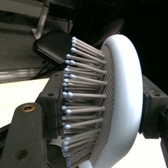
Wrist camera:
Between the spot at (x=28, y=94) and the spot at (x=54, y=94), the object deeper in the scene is the spot at (x=28, y=94).
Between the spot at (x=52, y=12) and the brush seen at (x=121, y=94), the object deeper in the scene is the spot at (x=52, y=12).
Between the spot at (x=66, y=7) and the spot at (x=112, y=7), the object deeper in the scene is the spot at (x=66, y=7).
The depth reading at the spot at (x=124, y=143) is 8 centimetres.
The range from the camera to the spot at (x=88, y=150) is 9 centimetres.
